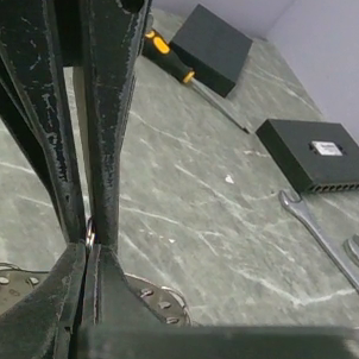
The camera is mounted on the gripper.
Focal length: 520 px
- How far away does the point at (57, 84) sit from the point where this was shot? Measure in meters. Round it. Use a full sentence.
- The camera is separated from the point at (57, 84) by 0.14 m.
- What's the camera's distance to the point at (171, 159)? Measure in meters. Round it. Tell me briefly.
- The point at (171, 159) sits 0.54 m from the camera.
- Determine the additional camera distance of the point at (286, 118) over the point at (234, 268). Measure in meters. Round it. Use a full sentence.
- The range offset of the point at (286, 118) beyond the point at (234, 268) is 0.26 m.
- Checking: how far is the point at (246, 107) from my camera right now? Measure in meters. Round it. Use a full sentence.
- Judging by eye, the point at (246, 107) is 0.70 m from the camera.
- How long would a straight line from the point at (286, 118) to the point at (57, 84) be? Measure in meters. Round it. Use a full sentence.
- The Euclidean distance from the point at (286, 118) to the point at (57, 84) measures 0.63 m.
